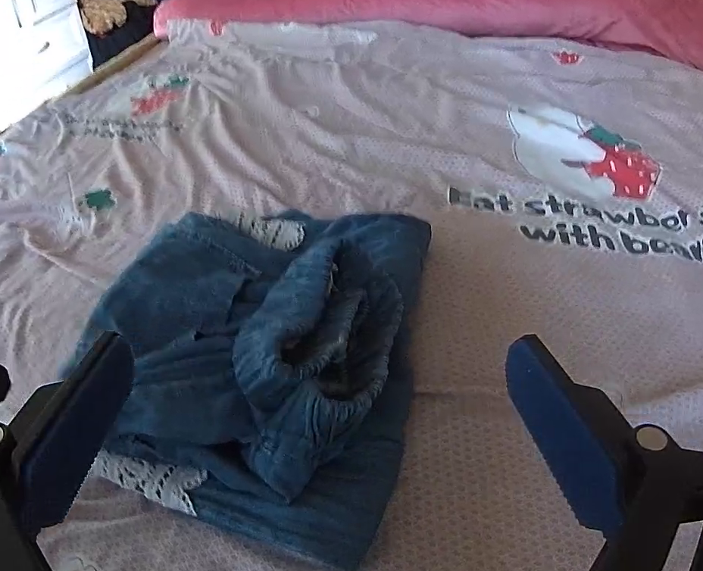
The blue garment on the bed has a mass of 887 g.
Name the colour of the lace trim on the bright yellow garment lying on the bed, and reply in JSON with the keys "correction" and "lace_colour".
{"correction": "The garment is blue, not yellow.", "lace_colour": "white"}
Quick one: depth of the bunched elastic waistband at pixel (325, 348) (cm)? A rough figure will do. Leave out the unit.
20
Can you tell me whether the point at (73, 134) or the point at (162, 367) is closer to the camera?
point at (162, 367)
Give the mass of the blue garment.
887 g
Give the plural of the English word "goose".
Geese
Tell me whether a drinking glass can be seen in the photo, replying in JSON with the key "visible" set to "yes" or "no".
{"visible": "no"}
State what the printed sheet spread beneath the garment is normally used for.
Covering a bed
whats closer to the camera the point at (576, 11) or the point at (146, 522)
point at (146, 522)
